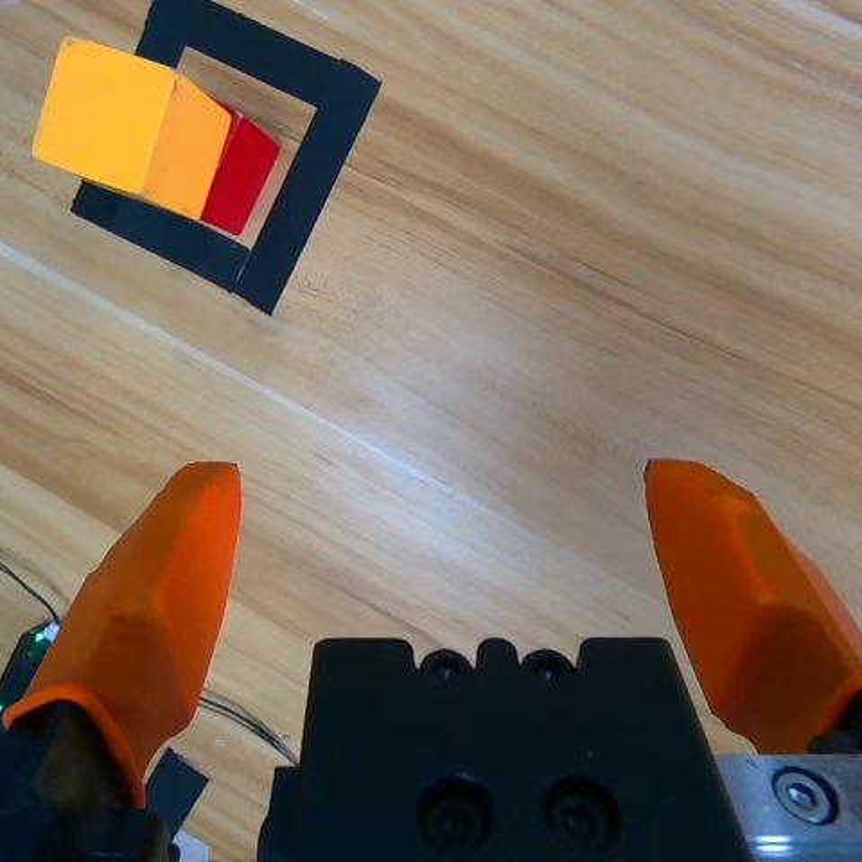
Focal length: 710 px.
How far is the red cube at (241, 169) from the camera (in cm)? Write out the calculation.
Real span ≈ 4.4 cm
Edge pixels: (232, 232), (250, 120)
Apparent span = √((250 − 232)² + (232 − 120)²) = 113 px
Distance from the camera = focal length × real span / apparent span = 710 × 4.4 / 113 = 27.6 cm
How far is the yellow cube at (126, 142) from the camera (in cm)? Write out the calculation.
Real span ≈ 3.8 cm
Edge pixels: (112, 188), (153, 63)
Apparent span = √((153 − 112)² + (188 − 63)²) = 132 px
Distance from the camera = focal length × real span / apparent span = 710 × 3.8 / 132 = 20.4 cm
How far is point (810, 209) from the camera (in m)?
0.256
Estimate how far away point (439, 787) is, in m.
0.069
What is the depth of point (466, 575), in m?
0.294
